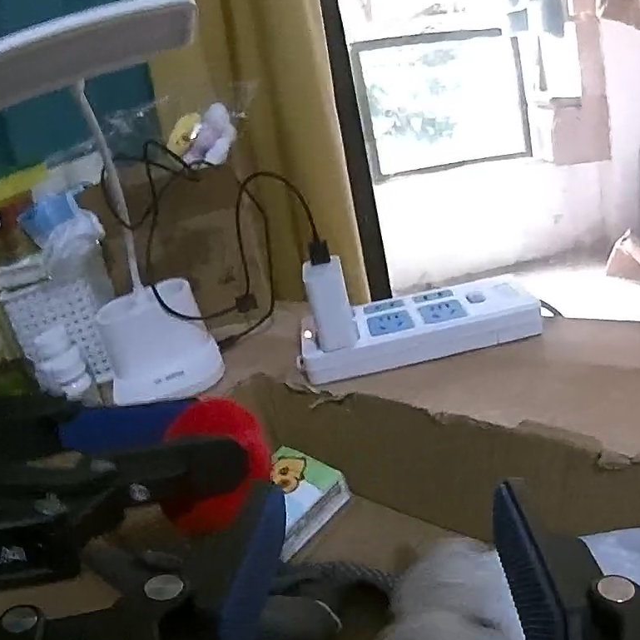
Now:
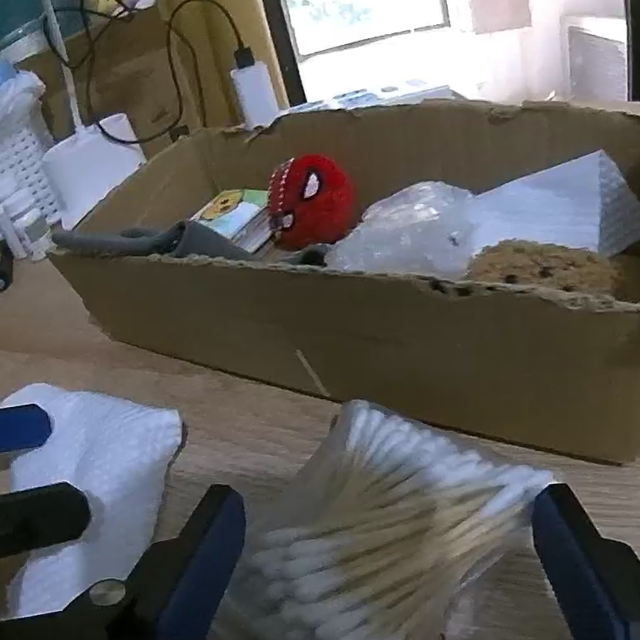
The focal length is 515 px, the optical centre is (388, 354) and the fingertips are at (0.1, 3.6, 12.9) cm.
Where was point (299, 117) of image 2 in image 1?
[373, 401]
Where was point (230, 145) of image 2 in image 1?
[293, 401]
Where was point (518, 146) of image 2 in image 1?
[622, 498]
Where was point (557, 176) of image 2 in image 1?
out of view
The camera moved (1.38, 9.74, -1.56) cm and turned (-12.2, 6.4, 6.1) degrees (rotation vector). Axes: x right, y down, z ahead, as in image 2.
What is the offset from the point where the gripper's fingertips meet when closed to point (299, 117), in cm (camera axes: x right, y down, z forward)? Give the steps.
In image 1: (373, 401)
Lens distortion: too large to triangulate
Estimated depth ≈ 24.5 cm
Right of the camera ≈ -4.6 cm
Down from the camera ≈ -12.3 cm
From the fingertips = (right, down, depth) − fingertips = (-4.6, -12.3, 24.5) − (0.1, 3.6, 12.9) = (-4.7, -15.9, 11.6) cm
Is that point where the fingertips would close? no
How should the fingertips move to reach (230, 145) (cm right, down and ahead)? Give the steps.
In image 1: (293, 401)
Lens distortion: too large to triangulate
Estimated depth ≈ 27.2 cm
Right of the camera ≈ -9.2 cm
Down from the camera ≈ -12.2 cm
From the fingertips = (right, down, depth) − fingertips = (-9.2, -12.2, 27.2) − (0.1, 3.6, 12.9) = (-9.3, -15.8, 14.3) cm
Is that point where the fingertips would close? no
